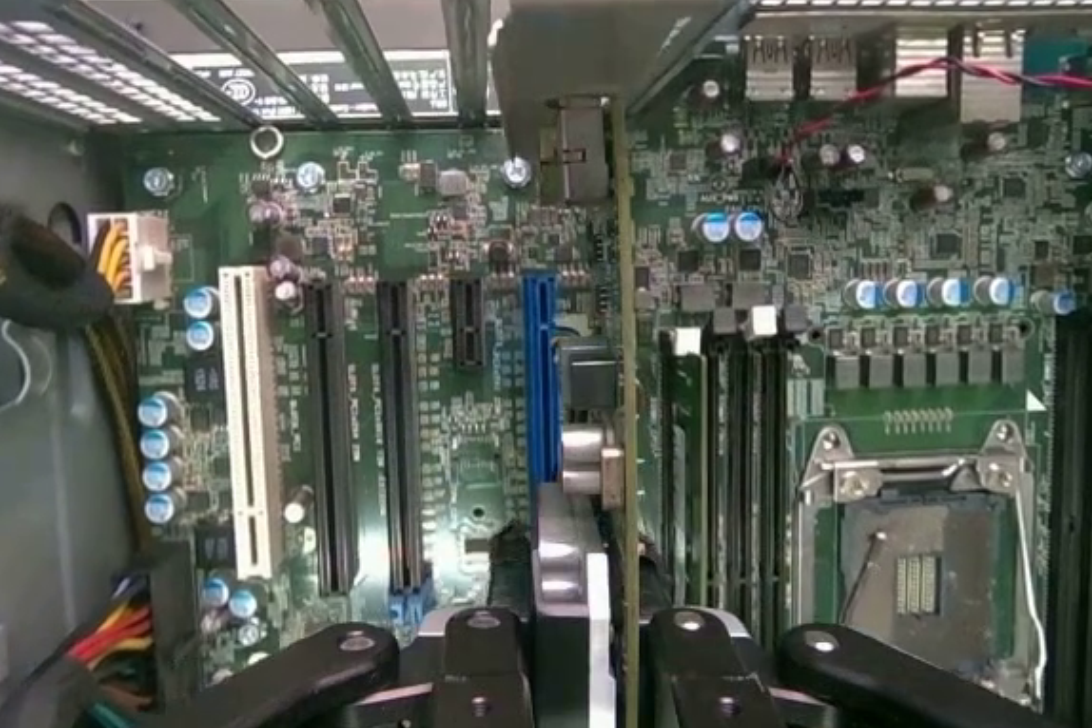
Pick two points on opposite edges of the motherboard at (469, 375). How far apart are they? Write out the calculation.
Real size ~ 27.3 cm
Endpoints: (142, 368), (1053, 390)
Apparent size = sqrt((1053 - 142)**2 + (390 - 368)**2) = 911 px
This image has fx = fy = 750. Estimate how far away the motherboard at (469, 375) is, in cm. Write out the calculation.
Distance = focal length * real size / apparent size = 750 * 27.3 / 911 = 22.5 cm
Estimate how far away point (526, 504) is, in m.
0.22
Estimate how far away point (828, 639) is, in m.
0.10
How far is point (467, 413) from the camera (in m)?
0.22
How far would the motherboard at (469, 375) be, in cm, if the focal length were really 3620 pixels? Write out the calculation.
Distance = focal length * real size / apparent size = 3620 * 27.3 / 911 = 108.5 cm
